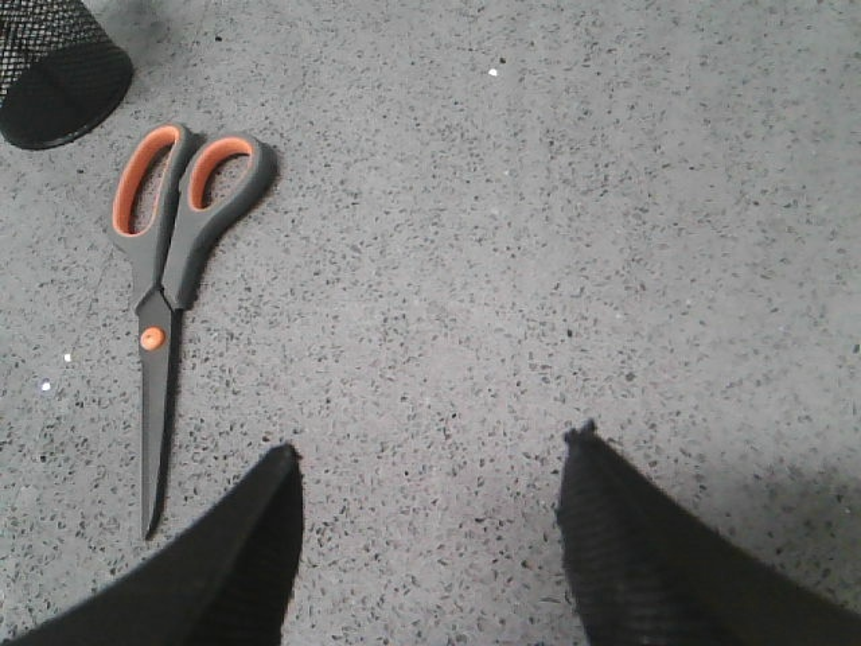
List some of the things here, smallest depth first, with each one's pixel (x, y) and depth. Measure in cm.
gray and orange scissors: [167, 259]; 30.3 cm
black mesh pen holder: [61, 74]; 35.3 cm

